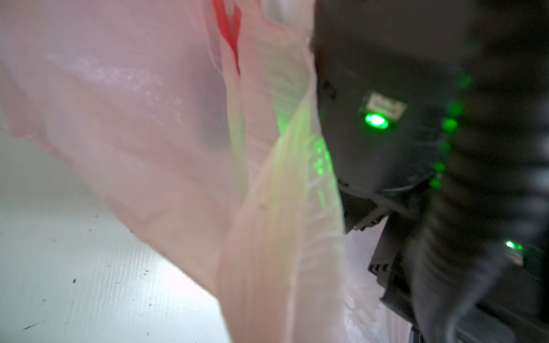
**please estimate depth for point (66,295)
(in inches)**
6 in

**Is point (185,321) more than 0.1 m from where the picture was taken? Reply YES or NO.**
YES

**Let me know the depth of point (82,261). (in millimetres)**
161 mm

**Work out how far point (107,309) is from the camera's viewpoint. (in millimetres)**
167 mm

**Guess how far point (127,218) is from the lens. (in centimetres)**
17 cm

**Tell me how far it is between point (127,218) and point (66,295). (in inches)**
3 in

